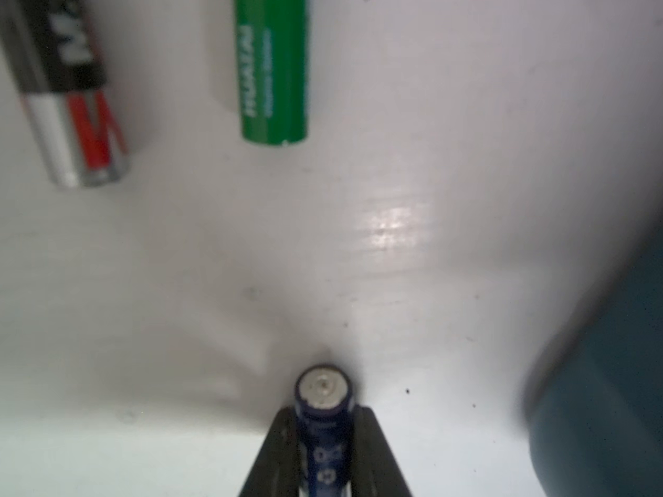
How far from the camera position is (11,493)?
96 mm

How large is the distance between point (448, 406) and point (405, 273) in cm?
5.3

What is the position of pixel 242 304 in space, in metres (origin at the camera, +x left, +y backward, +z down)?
(0.019, -0.076, 0.011)

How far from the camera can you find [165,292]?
71 millimetres

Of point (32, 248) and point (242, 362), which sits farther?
point (242, 362)

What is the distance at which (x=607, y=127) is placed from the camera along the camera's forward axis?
6.5 cm

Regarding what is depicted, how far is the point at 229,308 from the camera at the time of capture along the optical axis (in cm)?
7.6

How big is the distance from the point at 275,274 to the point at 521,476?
0.434 feet

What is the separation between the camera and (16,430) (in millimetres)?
84

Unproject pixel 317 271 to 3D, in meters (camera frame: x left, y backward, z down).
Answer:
(0.003, -0.074, 0.004)

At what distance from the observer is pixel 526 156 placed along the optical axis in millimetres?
67

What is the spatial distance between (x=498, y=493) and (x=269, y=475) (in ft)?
0.387

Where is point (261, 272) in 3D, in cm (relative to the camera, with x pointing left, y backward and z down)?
(1.4, -7.3, 0.4)

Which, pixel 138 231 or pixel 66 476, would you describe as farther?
pixel 66 476

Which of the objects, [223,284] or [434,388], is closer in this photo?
[223,284]

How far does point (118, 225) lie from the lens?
0.204 ft

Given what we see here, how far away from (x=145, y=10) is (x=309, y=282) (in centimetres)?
5.2

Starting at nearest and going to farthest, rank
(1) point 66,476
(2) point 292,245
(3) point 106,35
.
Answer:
(3) point 106,35, (2) point 292,245, (1) point 66,476

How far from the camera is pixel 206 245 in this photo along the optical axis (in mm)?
67

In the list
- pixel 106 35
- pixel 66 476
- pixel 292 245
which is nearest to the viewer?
pixel 106 35

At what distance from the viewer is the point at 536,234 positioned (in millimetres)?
78

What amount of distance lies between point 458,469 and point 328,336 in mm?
83

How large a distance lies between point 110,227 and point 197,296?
0.067ft
